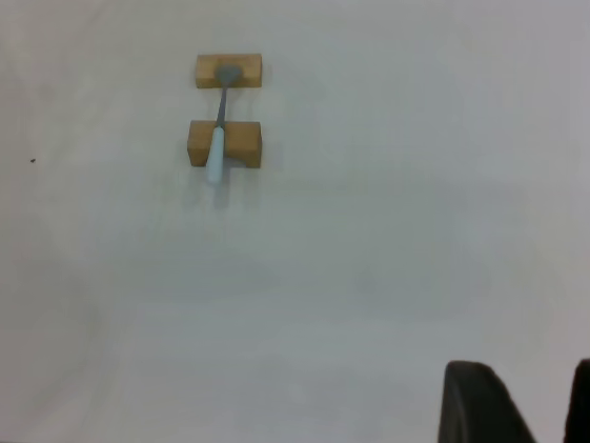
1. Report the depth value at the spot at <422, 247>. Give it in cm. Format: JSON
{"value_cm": 51.5}
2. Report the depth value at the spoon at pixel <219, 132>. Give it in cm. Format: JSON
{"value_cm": 53.1}
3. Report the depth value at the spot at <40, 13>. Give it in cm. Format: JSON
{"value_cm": 65.5}
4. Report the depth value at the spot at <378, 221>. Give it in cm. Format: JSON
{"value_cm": 52.8}
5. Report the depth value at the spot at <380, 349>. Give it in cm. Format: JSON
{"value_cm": 47.5}
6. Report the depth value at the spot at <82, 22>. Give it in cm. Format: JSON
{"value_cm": 64.8}
